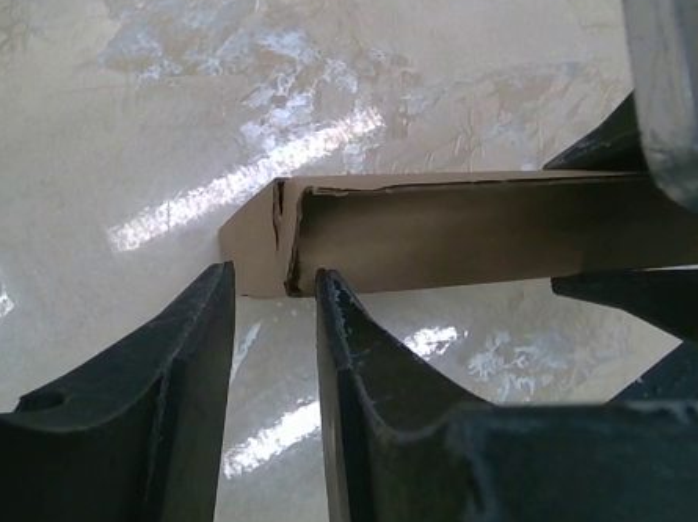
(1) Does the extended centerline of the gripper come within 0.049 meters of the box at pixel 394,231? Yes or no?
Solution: Yes
